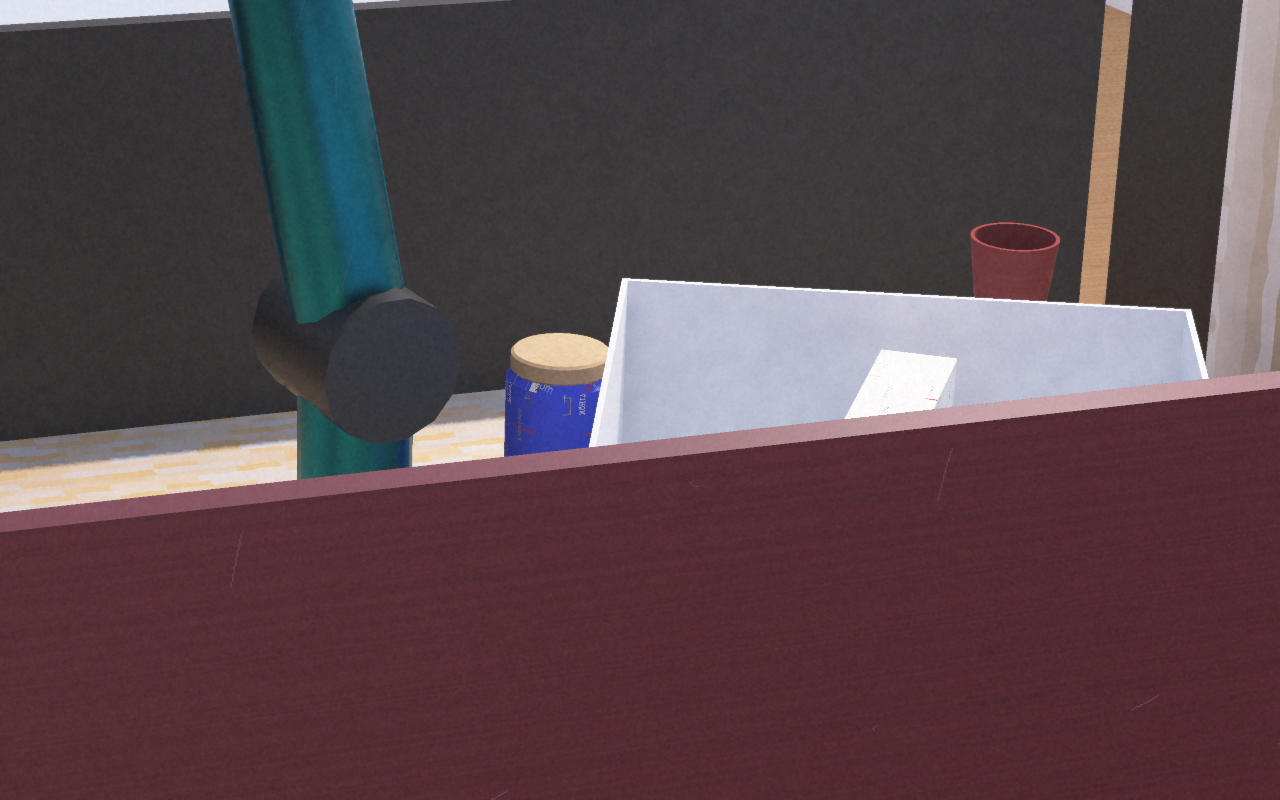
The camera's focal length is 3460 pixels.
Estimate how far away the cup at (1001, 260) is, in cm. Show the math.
True size ≈ 6.3 cm
Opposite edges: (972, 259), (1054, 263)
Apparent size = √((1054 − 972)² + (263 − 259)²) = 82 px
Depth = focal length × true size ÷ apparent size = 3460 × 6.3 ÷ 82 = 265.8 cm
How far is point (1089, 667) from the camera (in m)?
1.642
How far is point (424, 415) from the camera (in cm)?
242.6
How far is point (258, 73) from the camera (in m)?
2.317
